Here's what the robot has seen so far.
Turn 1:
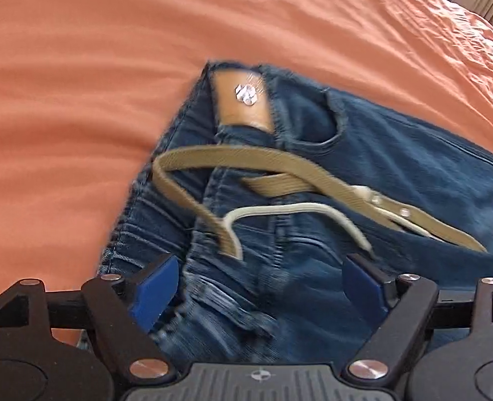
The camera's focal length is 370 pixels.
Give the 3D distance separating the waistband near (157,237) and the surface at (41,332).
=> Around 14.6 cm, point to point.
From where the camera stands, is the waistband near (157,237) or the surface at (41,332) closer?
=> The surface at (41,332).
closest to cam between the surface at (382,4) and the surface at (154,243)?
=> I'd say the surface at (154,243).
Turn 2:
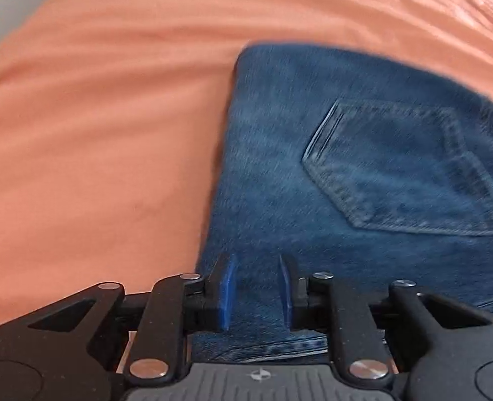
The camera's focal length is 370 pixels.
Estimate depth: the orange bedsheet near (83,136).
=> It's roughly 23.0 cm from the lens.
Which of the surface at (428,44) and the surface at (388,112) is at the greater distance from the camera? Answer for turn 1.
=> The surface at (428,44) is further away.
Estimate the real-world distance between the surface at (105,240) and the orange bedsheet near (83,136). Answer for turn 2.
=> I get 8.0 cm.
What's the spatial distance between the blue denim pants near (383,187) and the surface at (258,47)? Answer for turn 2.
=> Close to 15.1 cm.
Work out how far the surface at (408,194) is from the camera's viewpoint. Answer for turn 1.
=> It's about 32.2 cm away.
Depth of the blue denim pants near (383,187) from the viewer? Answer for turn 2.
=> Its depth is about 20.9 cm.
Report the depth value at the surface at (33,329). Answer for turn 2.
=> That's 6.9 cm.
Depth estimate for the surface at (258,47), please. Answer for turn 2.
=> Around 27.8 cm.
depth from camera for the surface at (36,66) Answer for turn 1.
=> 25.6 cm from the camera.
